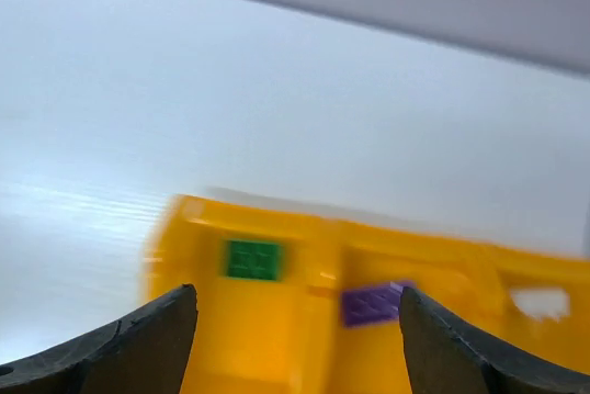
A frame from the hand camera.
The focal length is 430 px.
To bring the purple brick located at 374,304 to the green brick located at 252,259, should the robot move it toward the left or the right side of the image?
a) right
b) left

b

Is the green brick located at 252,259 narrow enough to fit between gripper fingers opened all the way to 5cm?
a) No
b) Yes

b

